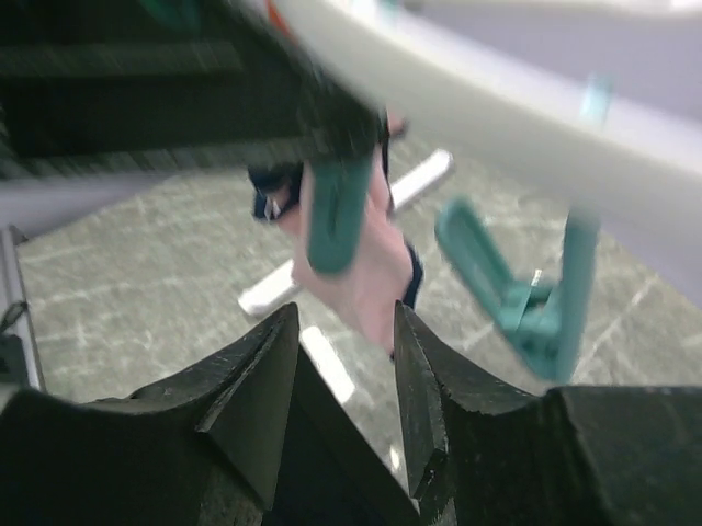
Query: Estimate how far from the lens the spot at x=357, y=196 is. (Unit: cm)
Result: approximately 11.5 cm
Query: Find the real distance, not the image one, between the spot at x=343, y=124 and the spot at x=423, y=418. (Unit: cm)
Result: approximately 6.6 cm
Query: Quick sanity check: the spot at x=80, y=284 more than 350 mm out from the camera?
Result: yes
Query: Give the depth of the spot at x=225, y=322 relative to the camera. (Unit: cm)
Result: approximately 53.5 cm
